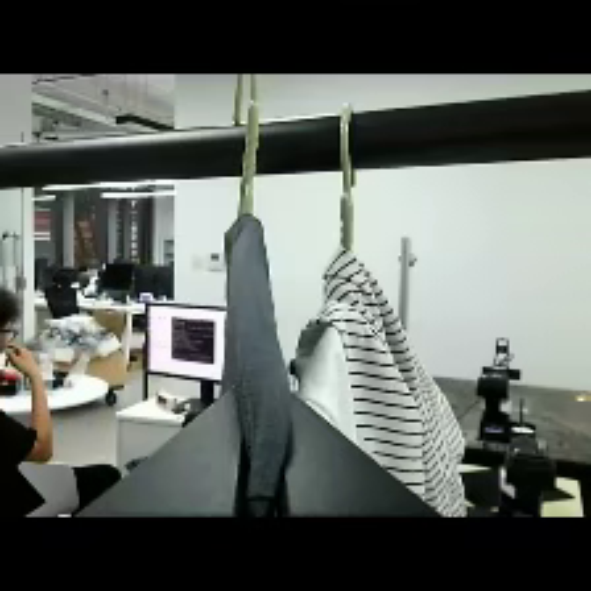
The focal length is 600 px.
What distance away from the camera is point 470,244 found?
1.92 m

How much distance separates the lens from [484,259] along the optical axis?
190.8 centimetres

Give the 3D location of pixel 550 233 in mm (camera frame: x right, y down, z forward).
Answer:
(890, -286, 1839)

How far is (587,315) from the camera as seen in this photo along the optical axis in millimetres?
1806

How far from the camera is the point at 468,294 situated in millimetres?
1925

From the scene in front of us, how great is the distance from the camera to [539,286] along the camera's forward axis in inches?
72.81

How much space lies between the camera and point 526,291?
6.111ft

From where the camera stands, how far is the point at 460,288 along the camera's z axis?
76.10 inches

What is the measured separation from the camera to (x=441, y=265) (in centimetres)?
195.5

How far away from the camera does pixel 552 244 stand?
6.028ft
